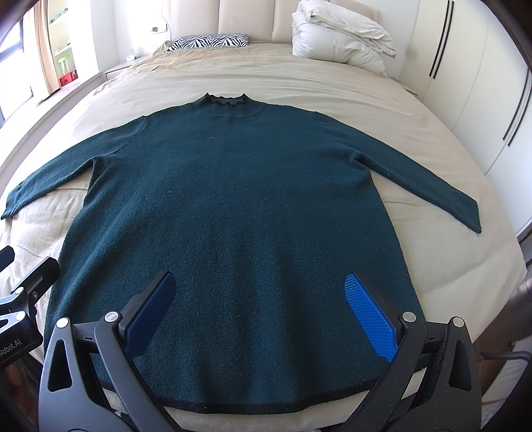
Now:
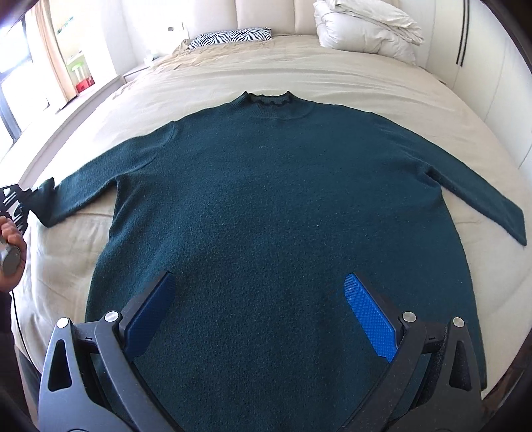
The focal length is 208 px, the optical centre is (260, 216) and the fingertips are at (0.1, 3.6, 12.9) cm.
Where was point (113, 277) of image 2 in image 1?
[83, 234]
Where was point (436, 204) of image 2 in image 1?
[363, 184]
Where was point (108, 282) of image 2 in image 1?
[78, 238]
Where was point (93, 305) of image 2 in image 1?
[64, 258]
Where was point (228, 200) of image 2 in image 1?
[177, 175]
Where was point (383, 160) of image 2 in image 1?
[315, 149]
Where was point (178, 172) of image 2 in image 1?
[142, 157]
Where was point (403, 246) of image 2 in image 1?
[320, 212]
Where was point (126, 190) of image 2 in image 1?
[100, 169]
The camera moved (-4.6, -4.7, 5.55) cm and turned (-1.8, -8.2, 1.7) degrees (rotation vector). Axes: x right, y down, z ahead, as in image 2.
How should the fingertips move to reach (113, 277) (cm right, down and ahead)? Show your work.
Same point in image 1: (83, 234)
Lens distortion: too large to triangulate
Depth ≈ 19.0 cm
Right of the camera ≈ -17.1 cm
Down from the camera ≈ 7.2 cm
Offset = (right, down, depth) - fingertips = (-17.1, 7.2, 19.0) - (0.1, 3.6, 12.9) = (-17.2, 3.6, 6.1) cm
Would closing now pinch that exact spot? no
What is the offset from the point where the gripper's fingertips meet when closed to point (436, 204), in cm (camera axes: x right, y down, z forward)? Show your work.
Same point in image 1: (363, 184)
Lens distortion: too large to triangulate
Depth ≈ 20.5 cm
Right of the camera ≈ 23.9 cm
Down from the camera ≈ -1.6 cm
Offset = (right, down, depth) - fingertips = (23.9, -1.6, 20.5) - (0.1, 3.6, 12.9) = (23.8, -5.2, 7.6) cm
Would closing now pinch that exact spot? no
